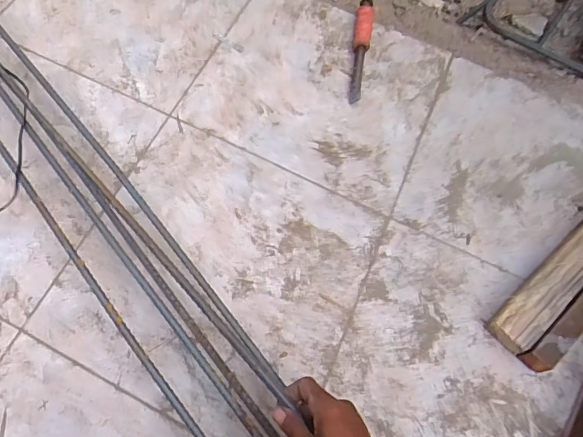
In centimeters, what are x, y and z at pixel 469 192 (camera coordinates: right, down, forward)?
(28.4, -4.5, 75.9)

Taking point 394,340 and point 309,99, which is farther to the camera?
point 309,99

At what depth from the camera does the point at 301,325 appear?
0.634m

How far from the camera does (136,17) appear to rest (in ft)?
2.589

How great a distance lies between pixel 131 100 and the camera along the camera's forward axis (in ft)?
2.381

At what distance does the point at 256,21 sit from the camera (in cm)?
82.9

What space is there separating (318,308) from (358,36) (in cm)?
51.0

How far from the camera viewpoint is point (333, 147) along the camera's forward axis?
0.751 metres

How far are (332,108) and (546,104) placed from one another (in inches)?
15.67

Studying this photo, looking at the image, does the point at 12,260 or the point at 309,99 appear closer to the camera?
the point at 12,260

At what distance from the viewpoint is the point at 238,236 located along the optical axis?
0.664 meters

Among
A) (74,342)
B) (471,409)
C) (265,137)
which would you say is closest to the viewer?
(74,342)

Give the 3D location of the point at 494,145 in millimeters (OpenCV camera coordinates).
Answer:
(345, -130, 810)

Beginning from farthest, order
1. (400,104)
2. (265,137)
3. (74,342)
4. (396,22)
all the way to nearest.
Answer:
(396,22) > (400,104) > (265,137) > (74,342)

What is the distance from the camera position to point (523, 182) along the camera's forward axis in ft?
2.602

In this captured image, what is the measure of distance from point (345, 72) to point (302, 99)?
0.102m

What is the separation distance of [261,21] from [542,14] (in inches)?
24.98

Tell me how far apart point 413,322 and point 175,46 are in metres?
0.615

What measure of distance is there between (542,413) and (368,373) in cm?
23.3

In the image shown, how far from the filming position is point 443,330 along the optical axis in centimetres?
66.1

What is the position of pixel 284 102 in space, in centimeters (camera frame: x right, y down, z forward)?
(-1.7, -20.6, 77.0)

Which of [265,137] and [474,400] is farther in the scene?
[265,137]

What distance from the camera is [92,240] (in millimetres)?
623
